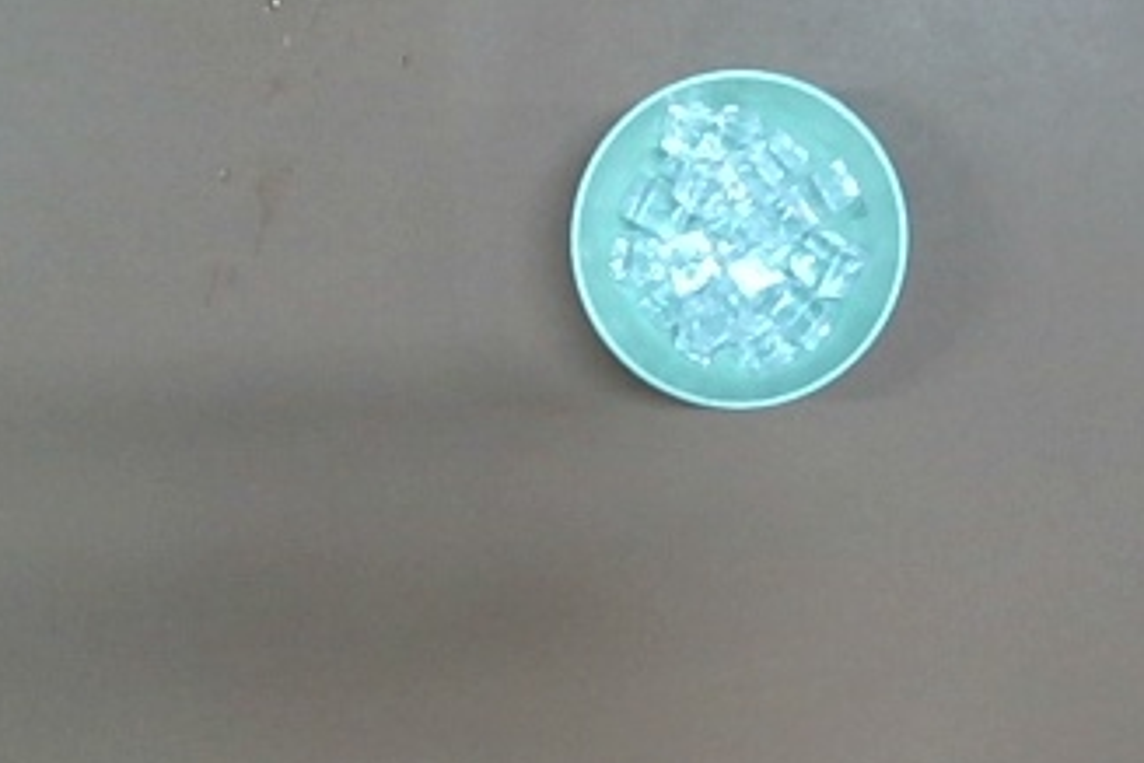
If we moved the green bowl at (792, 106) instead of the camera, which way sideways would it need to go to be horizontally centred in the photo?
Left
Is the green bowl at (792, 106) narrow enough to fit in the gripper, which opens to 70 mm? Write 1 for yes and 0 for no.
0
